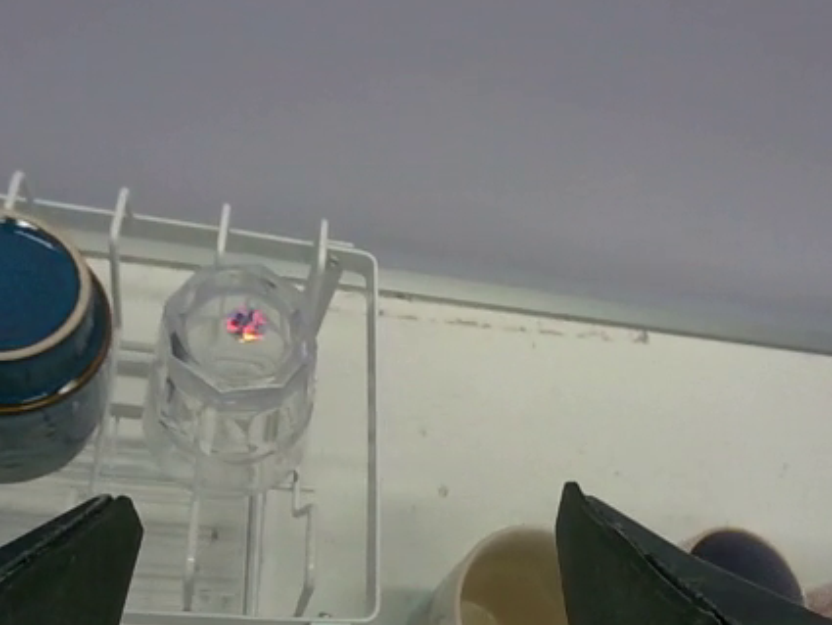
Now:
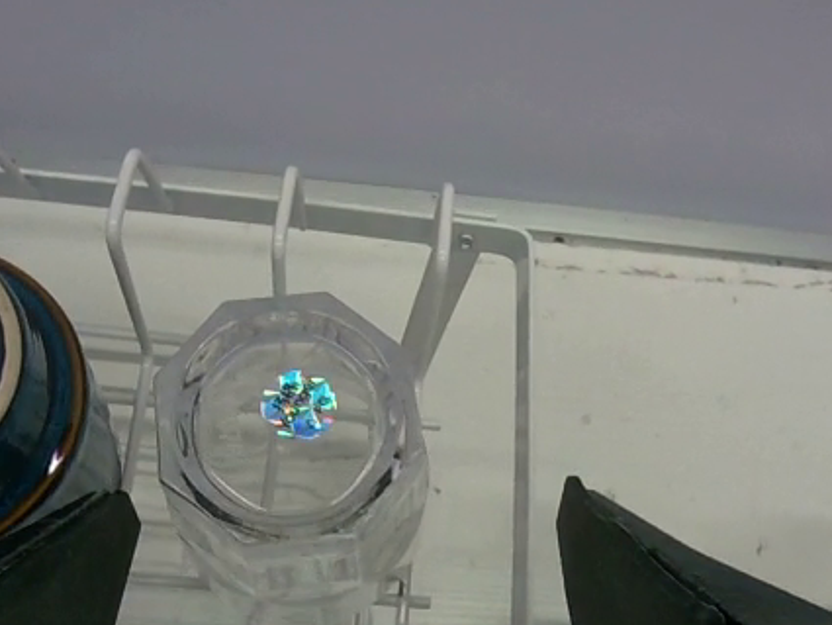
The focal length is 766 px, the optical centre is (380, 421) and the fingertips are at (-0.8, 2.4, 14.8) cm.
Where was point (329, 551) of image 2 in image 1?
[260, 405]
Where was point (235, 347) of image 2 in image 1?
[207, 300]
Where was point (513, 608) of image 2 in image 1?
[367, 579]
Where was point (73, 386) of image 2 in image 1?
[101, 325]
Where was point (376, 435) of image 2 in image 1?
[289, 348]
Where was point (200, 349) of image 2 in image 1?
[184, 298]
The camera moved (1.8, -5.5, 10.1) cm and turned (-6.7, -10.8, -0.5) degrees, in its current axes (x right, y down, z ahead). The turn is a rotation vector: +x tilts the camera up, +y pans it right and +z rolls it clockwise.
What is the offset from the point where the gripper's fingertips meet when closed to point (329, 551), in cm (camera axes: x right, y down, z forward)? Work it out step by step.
In image 1: (260, 405)
Lens distortion: small
With the camera's turn undone = (260, 405) rotated by (6.7, 10.8, 0.5) degrees = (406, 315)
Parallax in y = 315 - 551 = -236 px
Pixels from centre = 315 - 421 = -106 px
Depth = (focal length × move down - pixels from centre × move ahead) / parallax = (766 × (-5.5) - (-106) × 10.1) / (-236) = (-4213 - (-1070.6)) / (-236) = -3142.4 / (-236) = 13.3 cm
Right of the camera = (x - centre x) × depth / focal length = (329 - 380) × 13.3 / 766 = -0.9 cm
Down from the camera = (y - centre y) × depth / focal length = (551 - 421) × 13.3 / 766 = 2.3 cm
Offset = (right, down, depth) - fingertips = (-0.9, 2.3, 13.3) - (-0.8, 2.4, 14.8) = (-0.1, -0.1, -1.5) cm
Is that point where the fingertips would close? maybe
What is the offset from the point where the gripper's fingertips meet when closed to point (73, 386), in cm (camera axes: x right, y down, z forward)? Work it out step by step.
In image 1: (101, 325)
Lens distortion: small
With the camera's turn undone = (101, 325) rotated by (6.7, 10.8, 0.5) degrees = (253, 237)
Parallax in x = 253 - 73 = 180 px
Pixels from centre = 253 - 380 = -127 px
Depth = (focal length × move right - pixels from centre × move ahead) / parallax = (766 × 1.8 - (-127) × 10.1) / 180 = (1378.8 - (-1282.7)) / 180 = 2661.5 / 180 = 14.8 cm
Right of the camera = (x - centre x) × depth / focal length = (73 - 380) × 14.8 / 766 = -5.9 cm
Down from the camera = (y - centre y) × depth / focal length = (386 - 421) × 14.8 / 766 = -0.7 cm
Offset = (right, down, depth) - fingertips = (-5.9, -0.7, 14.8) - (-0.8, 2.4, 14.8) = (-5.1, -3.1, 0.0) cm
Is that point where the fingertips would close? no
